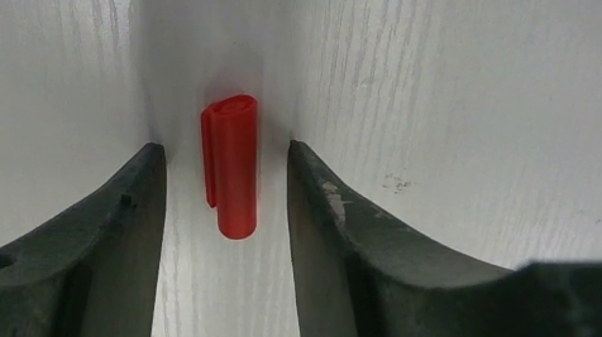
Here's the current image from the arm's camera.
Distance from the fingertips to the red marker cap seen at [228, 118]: 16 mm.
